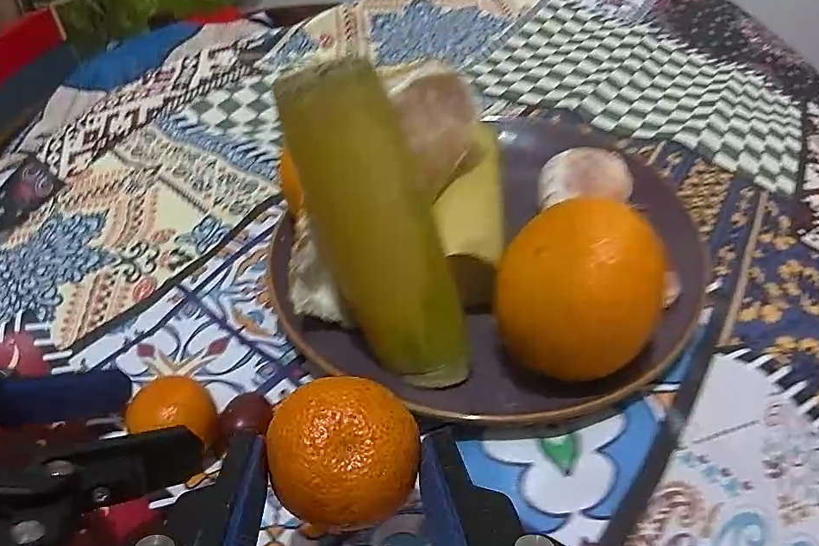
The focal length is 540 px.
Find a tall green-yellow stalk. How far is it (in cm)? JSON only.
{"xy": [380, 214], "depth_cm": 15.9}
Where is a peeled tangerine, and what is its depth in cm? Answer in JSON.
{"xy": [583, 175], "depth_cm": 22.6}
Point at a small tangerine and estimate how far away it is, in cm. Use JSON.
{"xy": [173, 408], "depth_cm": 17.2}
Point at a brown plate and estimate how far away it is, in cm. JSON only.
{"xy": [682, 231], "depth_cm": 19.8}
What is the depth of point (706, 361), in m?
0.166
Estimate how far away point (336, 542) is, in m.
0.153
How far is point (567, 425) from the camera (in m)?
0.164
